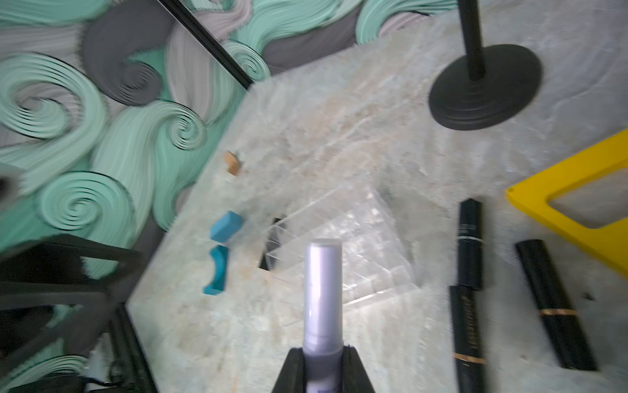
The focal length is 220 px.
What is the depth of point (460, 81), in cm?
24.5
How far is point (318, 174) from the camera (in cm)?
32.7
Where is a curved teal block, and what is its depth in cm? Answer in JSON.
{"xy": [219, 252], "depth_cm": 38.1}
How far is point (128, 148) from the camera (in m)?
0.558
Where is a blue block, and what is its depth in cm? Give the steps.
Location: (227, 225)
Edges: (212, 239), (239, 215)
Size in the image = √((239 - 212)² + (239 - 215)²) = 36 px
Real size ≈ 6.4 cm
Depth = focal length × real size / size in the image = 220 × 6.4 / 36 = 39.1 cm
